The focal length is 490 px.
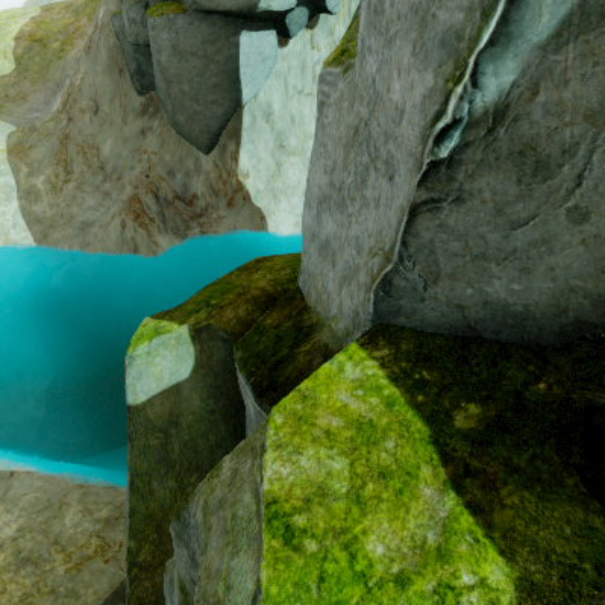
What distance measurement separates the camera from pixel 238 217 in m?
23.0

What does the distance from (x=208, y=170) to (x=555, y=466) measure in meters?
21.4

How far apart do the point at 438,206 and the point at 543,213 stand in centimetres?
68

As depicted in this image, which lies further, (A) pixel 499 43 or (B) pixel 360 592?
(A) pixel 499 43

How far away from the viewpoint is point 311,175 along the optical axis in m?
6.70

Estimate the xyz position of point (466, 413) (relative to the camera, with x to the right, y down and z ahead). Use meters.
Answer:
(1.25, 0.88, 3.78)

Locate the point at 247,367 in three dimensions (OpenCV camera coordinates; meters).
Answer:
(-0.70, 0.85, 6.07)

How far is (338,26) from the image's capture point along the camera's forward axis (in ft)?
71.7

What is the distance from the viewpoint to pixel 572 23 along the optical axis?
287cm

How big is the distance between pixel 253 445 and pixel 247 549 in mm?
853

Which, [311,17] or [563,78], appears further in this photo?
[311,17]

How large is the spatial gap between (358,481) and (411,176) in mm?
2219

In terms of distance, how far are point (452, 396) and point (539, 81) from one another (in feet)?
7.11

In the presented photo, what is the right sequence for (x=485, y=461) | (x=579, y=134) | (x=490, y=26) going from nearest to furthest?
(x=490, y=26) → (x=579, y=134) → (x=485, y=461)

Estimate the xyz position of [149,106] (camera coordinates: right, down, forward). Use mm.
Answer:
(-7006, -8668, 22793)

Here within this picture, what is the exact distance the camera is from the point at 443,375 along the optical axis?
4076 millimetres

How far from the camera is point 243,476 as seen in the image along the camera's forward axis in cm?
360

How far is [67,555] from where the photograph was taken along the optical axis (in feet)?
31.0

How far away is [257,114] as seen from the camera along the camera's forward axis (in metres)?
22.6

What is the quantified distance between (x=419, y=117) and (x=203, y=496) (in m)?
3.44

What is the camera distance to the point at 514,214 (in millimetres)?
3597

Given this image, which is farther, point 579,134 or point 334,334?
point 334,334

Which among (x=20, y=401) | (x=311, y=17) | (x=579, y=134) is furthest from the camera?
(x=311, y=17)
